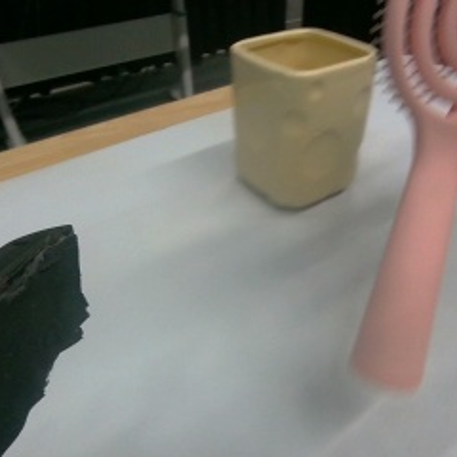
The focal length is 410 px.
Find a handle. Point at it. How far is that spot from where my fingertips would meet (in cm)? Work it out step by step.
Where the fingertips would meet: pixel (283, 252), depth: about 11.2 cm
Handle: pixel (389, 351), depth: about 15.7 cm
Forward = object depth - fingertip depth = 15.7 - 11.2 = 4.5 cm
Right of the fingertips: about 4.5 cm
Down from the fingertips: about 4.0 cm
Straight-line distance = sqrt(forward^2 + right^2 + down^2) = sqrt(4.5^2 + 4.5^2 + 4.0^2) = 7.5 cm
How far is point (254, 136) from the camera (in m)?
0.304
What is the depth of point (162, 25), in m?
1.690
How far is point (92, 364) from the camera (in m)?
0.224
